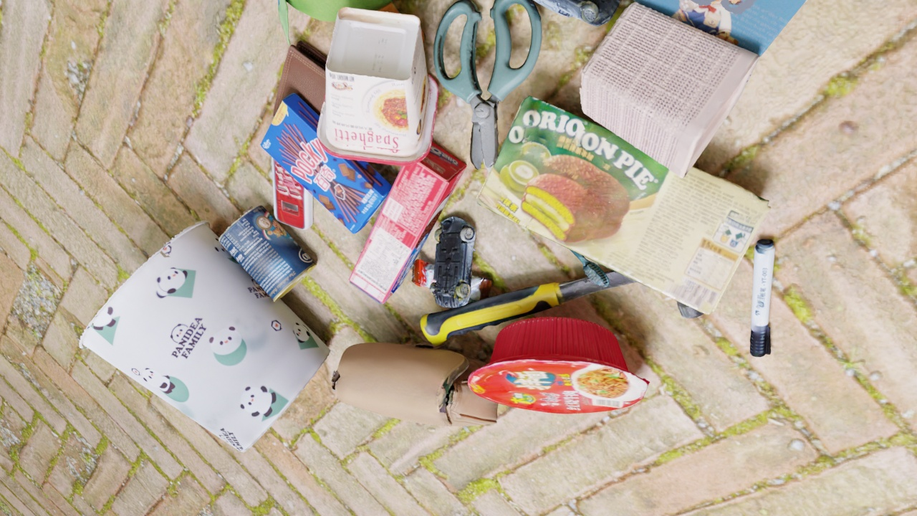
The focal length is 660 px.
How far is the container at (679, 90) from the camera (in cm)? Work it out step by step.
Opposite edges: (603, 39), (724, 120)
Physical span ≈ 12.1 cm
Span in the image = √((724 − 603)² + (120 − 39)²) = 146 px
Distance from the camera = focal length × physical span ÷ span in the image = 660 × 12.1 ÷ 146 = 54.7 cm
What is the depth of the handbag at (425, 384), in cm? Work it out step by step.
Opposite edges: (331, 378), (497, 405)
Physical span ≈ 21.2 cm
Span in the image = √((497 − 331)² + (405 − 378)²) = 168 px
Distance from the camera = focal length × physical span ÷ span in the image = 660 × 21.2 ÷ 168 = 83.3 cm
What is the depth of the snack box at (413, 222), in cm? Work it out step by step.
Opposite edges: (444, 148), (364, 292)
Physical span ≈ 19.3 cm
Span in the image = √((444 − 364)² + (292 − 148)²) = 165 px
Distance from the camera = focal length × physical span ÷ span in the image = 660 × 19.3 ÷ 165 = 77.2 cm
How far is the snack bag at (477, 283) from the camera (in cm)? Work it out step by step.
Opposite edges: (412, 271), (488, 293)
Physical span ≈ 9.6 cm
Span in the image = √((488 − 412)² + (293 − 271)²) = 79 px
Distance from the camera = focal length × physical span ÷ span in the image = 660 × 9.6 ÷ 79 = 80.2 cm
